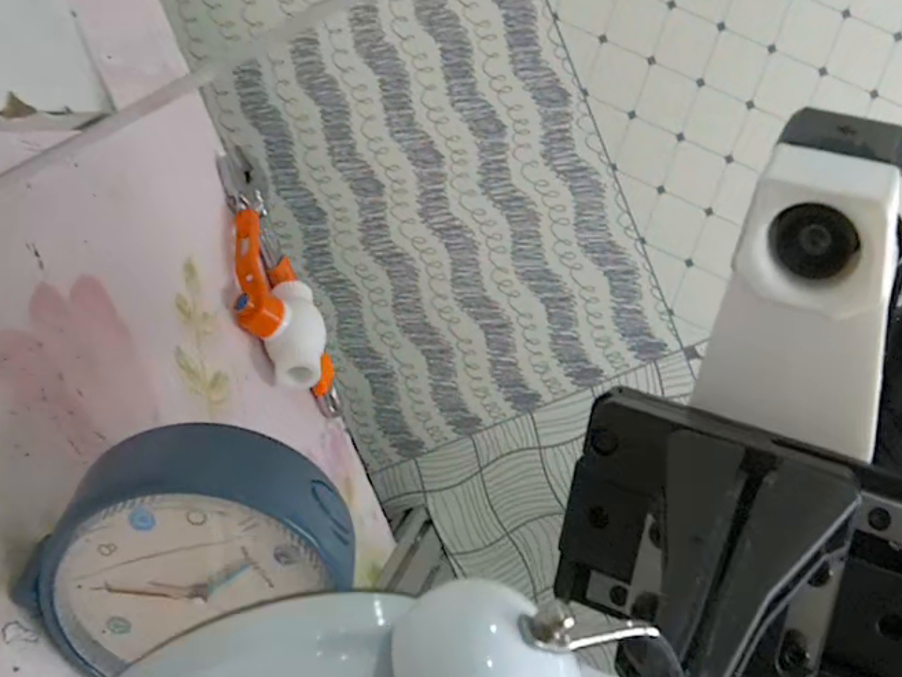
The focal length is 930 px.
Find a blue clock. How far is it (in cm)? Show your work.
Pixel: (202, 525)
Opposite edges: (14, 598), (326, 478)
Span in the image = sqrt((326 - 14)^2 + (598 - 478)^2) = 334 px
True span: about 13.4 cm
Depth = focal length * true span / span in the image = 930 * 13.4 / 334 = 37.3 cm
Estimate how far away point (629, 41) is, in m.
0.706
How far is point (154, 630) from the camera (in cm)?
39.6
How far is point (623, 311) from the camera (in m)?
0.751
